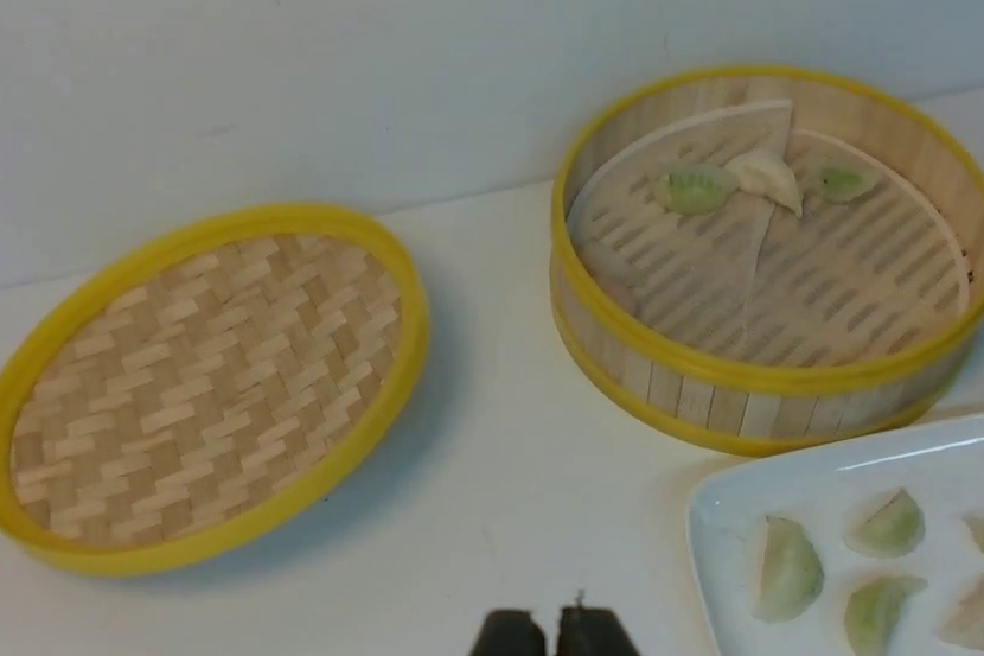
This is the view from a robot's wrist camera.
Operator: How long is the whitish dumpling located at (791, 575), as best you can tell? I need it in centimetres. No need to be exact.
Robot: Around 5 cm, longest side.
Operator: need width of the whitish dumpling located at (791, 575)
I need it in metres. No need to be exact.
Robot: Around 0.03 m across.
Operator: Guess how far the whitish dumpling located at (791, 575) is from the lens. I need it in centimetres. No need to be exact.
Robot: Approximately 54 cm.
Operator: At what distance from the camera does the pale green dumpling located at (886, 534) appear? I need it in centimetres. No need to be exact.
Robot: It's 56 cm away.
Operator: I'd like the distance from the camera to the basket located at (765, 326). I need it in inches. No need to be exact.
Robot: It's about 24 in away.
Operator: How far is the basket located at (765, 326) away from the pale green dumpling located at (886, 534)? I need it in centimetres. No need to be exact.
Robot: About 14 cm.
